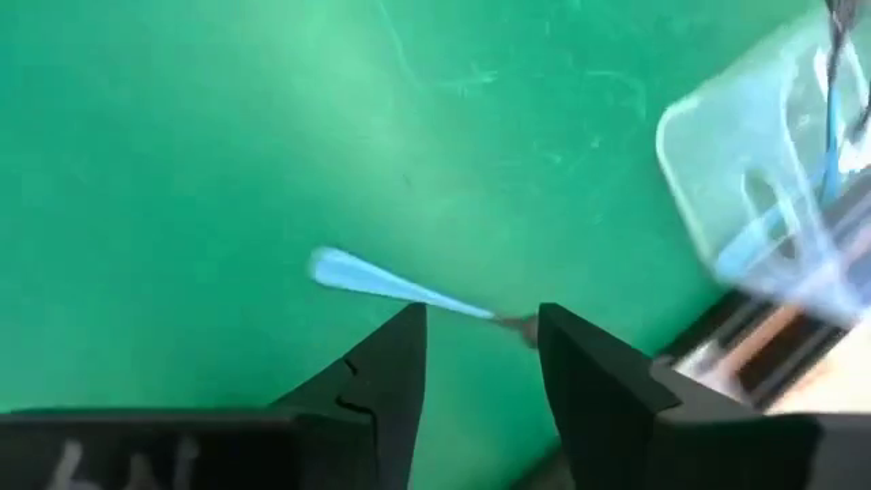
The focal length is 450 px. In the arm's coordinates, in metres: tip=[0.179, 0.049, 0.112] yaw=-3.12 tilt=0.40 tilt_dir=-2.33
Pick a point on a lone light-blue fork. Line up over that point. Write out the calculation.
Lone light-blue fork: pixel (370, 278)
Spot straight below the gripper: (394, 265)
Error right in the image ≈ -0.013 m
Error up in the image ≈ -0.006 m
Image right, in the arm's axes = (cos(yaw), sin(yaw)) = (cos(-3.12), sin(-3.12)) = (-1.000, -0.022)
Image up, in the arm's axes = (-sin(yaw), cos(yaw)) = (0.022, -1.000)
Move = error right × image right + error up × image up = -0.013 × (-1.000, -0.022) + (-0.006) × (0.022, -1.000) = (0.013, 0.006) m
Goal = tip + move = (0.179, 0.049) + (0.013, 0.006) = (0.192, 0.055) m
Distance to move = √(0.013² + 0.006²) = 0.014 m
Lined up before the move (within 0.02 m)? 0.014 < 0.02, so yes
